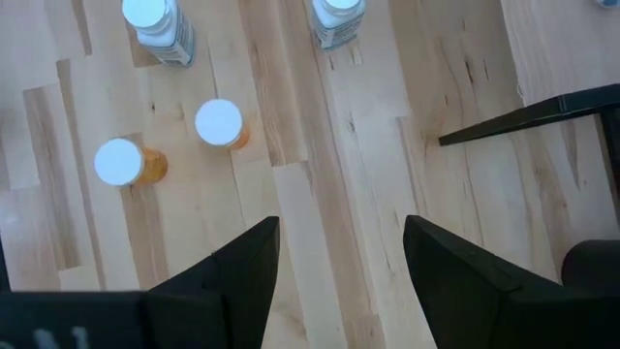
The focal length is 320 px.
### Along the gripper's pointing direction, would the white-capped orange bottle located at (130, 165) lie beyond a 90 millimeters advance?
Yep

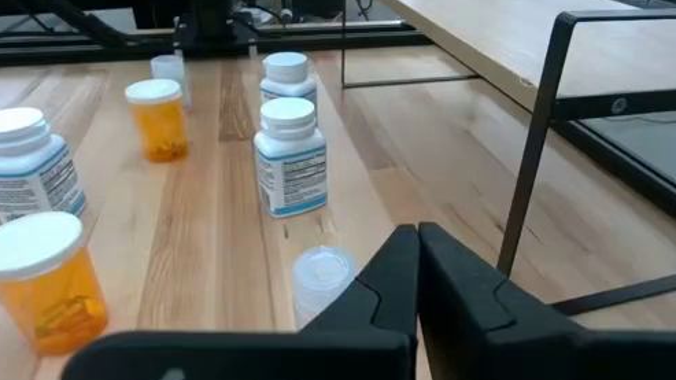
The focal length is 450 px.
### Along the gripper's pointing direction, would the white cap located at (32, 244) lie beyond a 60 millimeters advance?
Yep

